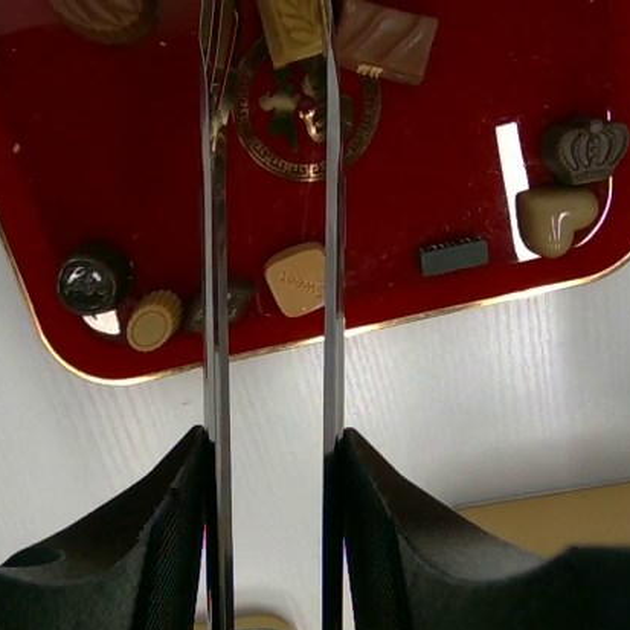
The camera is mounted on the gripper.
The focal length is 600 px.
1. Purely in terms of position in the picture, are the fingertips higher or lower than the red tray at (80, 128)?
The fingertips are lower in the picture.
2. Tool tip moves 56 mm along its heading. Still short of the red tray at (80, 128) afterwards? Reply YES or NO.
YES
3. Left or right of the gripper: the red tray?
It's left for the red tray.
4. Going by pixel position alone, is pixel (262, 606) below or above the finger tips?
Pixel (262, 606) appears below the finger tips in the image.
